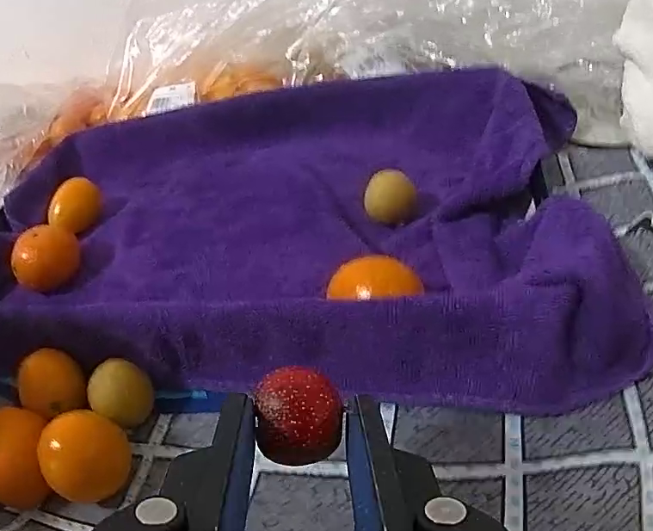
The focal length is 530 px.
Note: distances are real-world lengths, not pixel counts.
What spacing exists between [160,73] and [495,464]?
1.396ft

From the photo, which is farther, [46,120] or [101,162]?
[46,120]

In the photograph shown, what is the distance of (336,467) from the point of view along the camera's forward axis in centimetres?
16.2

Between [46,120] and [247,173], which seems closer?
[247,173]

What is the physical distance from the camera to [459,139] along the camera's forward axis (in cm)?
29.3

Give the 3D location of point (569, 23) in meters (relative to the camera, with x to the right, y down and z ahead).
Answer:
(0.190, -0.187, 0.348)

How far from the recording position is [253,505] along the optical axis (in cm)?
15.6

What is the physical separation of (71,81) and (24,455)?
0.442m

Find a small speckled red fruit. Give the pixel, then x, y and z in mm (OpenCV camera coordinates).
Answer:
(296, 416), at (-7, 33, 114)

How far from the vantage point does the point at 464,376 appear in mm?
164

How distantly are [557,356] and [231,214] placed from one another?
19.3cm

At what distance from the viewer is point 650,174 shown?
23.6 centimetres

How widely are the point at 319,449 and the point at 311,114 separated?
0.261 m

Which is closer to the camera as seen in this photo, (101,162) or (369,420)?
(369,420)

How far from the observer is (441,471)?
15.2cm

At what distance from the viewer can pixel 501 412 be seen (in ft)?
0.538

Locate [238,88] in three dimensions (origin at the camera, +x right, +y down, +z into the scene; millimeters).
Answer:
(-69, -143, 405)

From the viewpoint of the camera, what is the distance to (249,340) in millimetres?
181
